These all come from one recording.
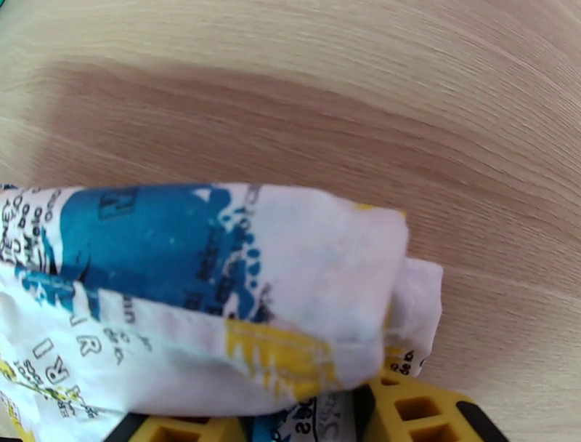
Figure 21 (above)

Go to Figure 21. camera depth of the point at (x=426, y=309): 3.3 in
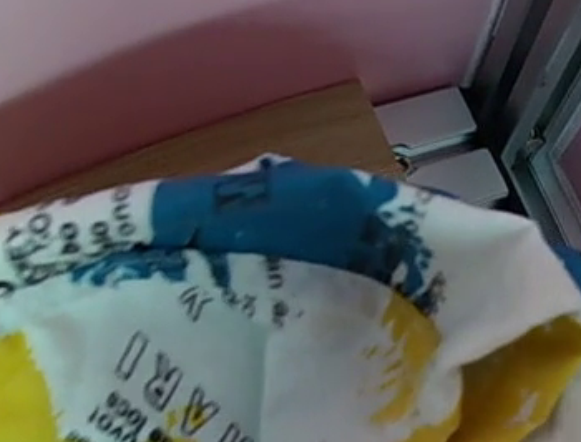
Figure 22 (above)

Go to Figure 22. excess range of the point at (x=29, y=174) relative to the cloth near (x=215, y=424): 4.2 in
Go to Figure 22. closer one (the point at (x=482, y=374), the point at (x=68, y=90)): the point at (x=482, y=374)
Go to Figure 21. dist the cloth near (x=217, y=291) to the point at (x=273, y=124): 2.3 in
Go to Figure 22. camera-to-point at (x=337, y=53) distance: 9.3 in
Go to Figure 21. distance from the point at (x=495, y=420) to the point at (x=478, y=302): 2.6 in
